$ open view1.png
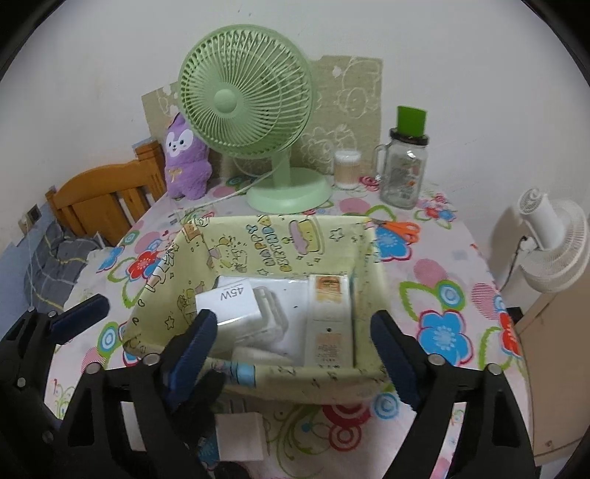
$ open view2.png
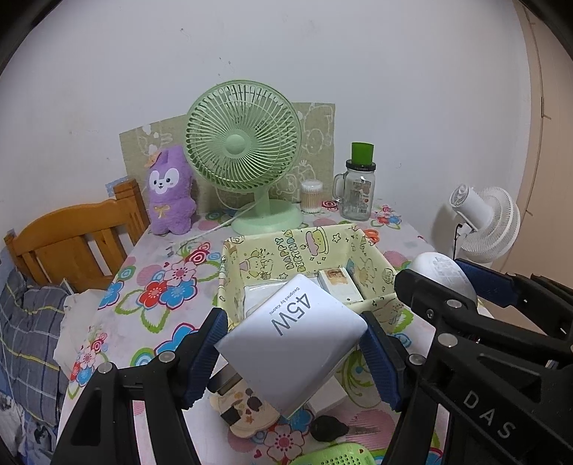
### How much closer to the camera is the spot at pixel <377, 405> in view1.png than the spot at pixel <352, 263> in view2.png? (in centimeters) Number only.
17.0

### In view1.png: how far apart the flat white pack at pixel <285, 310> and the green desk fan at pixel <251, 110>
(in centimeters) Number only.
25.1

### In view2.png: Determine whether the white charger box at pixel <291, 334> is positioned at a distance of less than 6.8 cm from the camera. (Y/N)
N

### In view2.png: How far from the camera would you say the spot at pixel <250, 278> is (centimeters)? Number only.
34.1

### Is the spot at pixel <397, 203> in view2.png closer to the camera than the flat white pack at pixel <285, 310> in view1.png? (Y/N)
N

